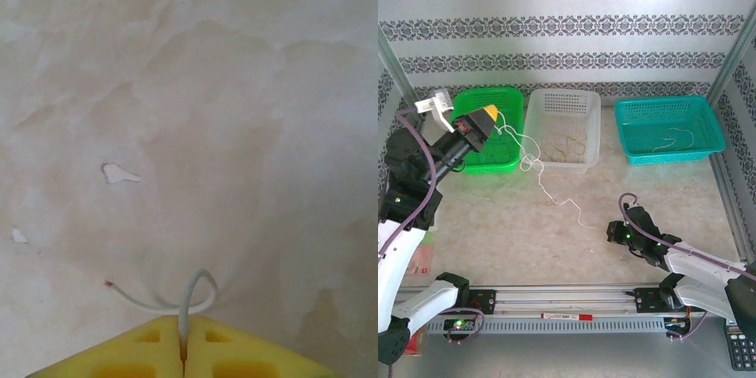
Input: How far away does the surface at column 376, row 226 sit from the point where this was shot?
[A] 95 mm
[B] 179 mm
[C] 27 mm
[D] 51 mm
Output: A
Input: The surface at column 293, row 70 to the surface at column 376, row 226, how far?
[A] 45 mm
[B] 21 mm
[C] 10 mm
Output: A
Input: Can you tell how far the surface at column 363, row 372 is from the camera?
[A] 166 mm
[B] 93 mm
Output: B
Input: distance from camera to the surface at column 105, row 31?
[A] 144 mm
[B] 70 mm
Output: A
